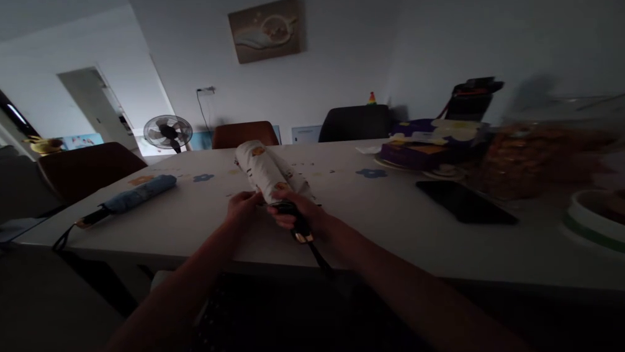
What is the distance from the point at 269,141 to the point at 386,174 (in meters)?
0.767

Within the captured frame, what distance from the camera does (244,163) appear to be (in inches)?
14.85

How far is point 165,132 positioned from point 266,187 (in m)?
1.830

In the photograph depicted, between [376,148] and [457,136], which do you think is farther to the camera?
[376,148]

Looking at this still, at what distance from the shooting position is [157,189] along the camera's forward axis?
48.5cm

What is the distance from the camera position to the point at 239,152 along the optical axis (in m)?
0.390

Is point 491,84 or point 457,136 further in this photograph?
point 491,84

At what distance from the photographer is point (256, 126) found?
1.148m

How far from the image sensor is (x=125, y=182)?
58.4 centimetres

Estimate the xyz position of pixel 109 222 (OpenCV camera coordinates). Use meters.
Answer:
(-0.490, 0.155, 0.356)

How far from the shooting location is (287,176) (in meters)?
0.380

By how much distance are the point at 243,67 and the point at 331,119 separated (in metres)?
0.993

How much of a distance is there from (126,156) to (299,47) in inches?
64.64

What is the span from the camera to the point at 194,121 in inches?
69.75

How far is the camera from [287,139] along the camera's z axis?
1940mm

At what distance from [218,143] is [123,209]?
0.823m

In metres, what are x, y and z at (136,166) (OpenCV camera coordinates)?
(-1.047, -0.077, 0.922)

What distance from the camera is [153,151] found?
11.842 ft

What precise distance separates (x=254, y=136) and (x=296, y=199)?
3.128 feet

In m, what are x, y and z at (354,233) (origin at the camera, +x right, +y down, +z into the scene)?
(0.056, 0.113, 0.318)
